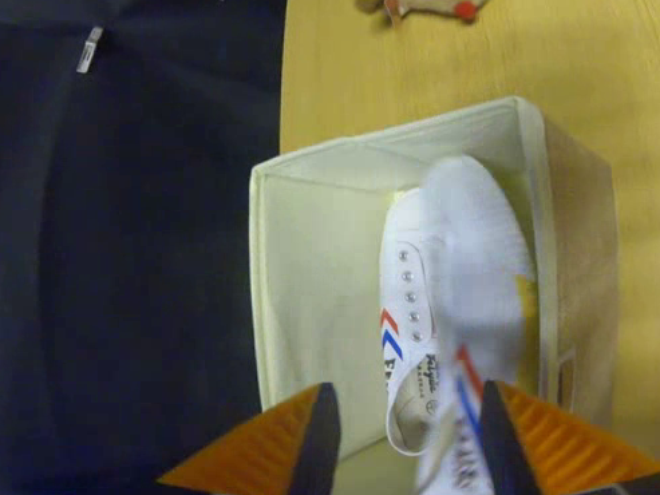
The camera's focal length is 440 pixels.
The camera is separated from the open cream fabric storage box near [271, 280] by 11.8 inches.
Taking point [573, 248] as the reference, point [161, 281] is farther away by 24.0 inches.
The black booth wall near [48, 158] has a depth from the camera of 27.1 inches.
